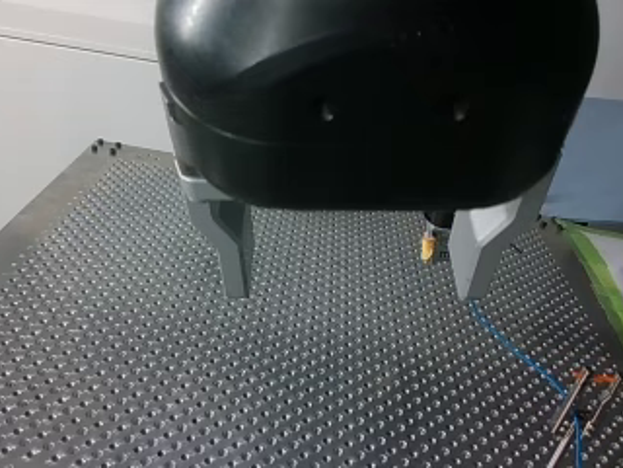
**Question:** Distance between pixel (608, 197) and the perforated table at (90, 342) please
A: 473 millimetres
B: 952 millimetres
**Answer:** B

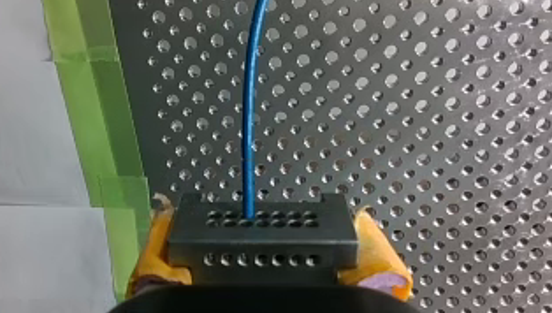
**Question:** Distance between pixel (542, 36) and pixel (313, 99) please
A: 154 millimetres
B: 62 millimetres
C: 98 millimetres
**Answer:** A

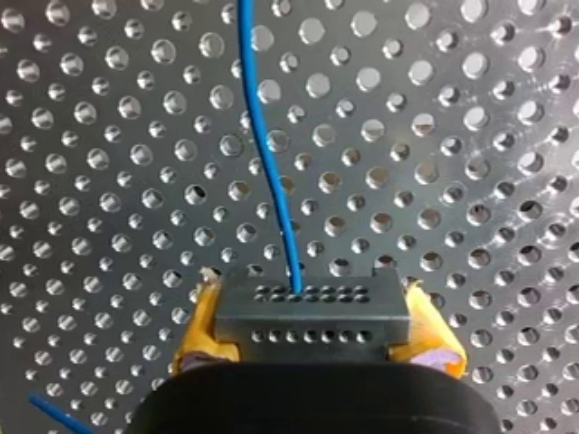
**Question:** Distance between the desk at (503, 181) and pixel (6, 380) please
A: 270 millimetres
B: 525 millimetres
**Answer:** A

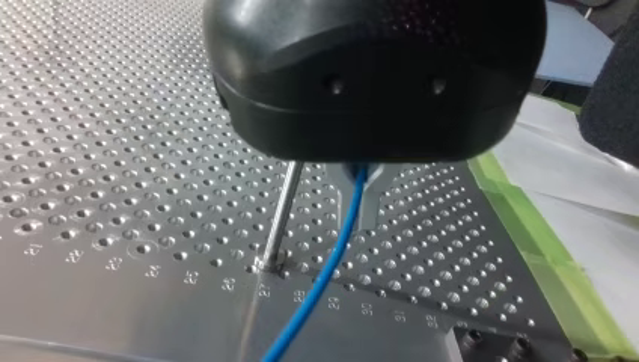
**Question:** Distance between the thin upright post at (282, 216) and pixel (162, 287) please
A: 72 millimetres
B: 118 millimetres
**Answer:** A

